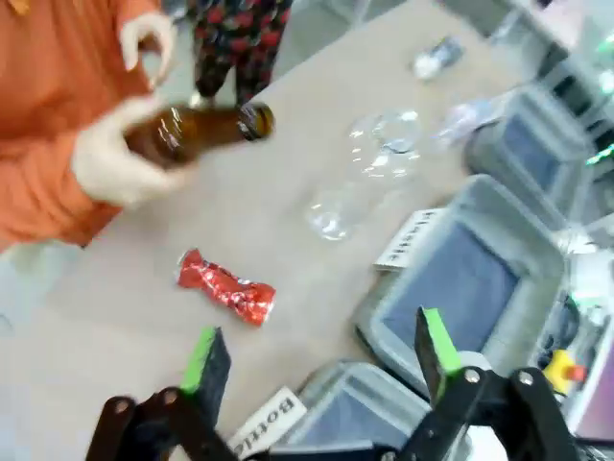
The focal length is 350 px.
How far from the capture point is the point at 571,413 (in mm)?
586

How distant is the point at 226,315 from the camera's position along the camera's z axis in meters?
0.427

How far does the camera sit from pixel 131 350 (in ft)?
1.277

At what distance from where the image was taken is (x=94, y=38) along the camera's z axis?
342 millimetres

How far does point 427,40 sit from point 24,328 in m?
0.901

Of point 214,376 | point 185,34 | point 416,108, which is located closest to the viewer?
point 214,376

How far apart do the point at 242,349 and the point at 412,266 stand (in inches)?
9.18

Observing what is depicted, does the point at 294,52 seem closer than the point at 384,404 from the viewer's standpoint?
No

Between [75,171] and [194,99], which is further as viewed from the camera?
[194,99]

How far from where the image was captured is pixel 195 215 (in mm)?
454

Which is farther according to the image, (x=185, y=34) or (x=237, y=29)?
(x=185, y=34)

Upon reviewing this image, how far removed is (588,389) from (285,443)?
790mm

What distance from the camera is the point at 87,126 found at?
15.86 inches

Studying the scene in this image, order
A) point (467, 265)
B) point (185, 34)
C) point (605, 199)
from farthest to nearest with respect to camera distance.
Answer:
1. point (605, 199)
2. point (185, 34)
3. point (467, 265)

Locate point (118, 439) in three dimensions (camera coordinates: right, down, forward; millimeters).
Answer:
(-52, 56, 75)

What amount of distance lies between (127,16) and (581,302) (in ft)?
3.538

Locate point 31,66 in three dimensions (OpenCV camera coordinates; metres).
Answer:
(-0.306, -0.187, 0.264)

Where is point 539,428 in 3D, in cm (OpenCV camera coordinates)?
(6.0, 5.0, 6.6)

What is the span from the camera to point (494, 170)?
513 mm

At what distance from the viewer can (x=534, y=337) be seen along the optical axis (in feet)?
1.299

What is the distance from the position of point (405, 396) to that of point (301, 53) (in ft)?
5.573

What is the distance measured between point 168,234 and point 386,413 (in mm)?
380

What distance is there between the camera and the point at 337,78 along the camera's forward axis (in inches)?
22.10
